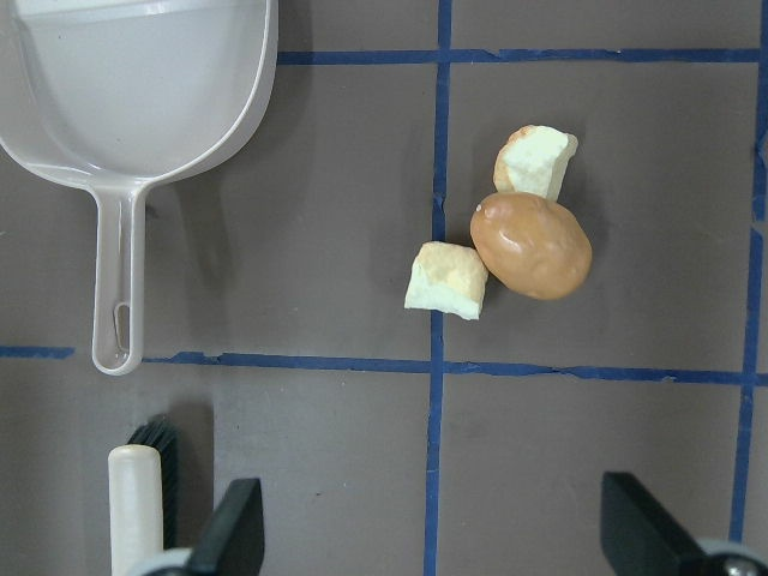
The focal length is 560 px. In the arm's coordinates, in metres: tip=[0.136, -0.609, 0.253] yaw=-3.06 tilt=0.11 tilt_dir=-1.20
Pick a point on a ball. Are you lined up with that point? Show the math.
Ball: pixel (531, 246)
Spot straight below the gripper: (415, 365)
Gap right in the picture ≈ 0.071 m
Gap up in the picture ≈ 0.081 m
Picture right, in the arm's axes = (cos(yaw), sin(yaw)) = (cos(-3.06), sin(-3.06)) = (-0.997, -0.082)
Picture up, in the arm's axes = (-sin(yaw), cos(yaw)) = (0.082, -0.997)
Move = gap right × picture right + gap up × picture up = 0.071 × (-0.997, -0.082) + 0.081 × (0.082, -0.997) = (-0.064, -0.087) m
Target = tip + move = (0.136, -0.609) + (-0.064, -0.087) = (0.072, -0.696) m
Length of the move = √((-0.064)² + (-0.087)²) = 0.108 m
Lined up (within 0.02 m)? 0.108 ≥ 0.02, so no
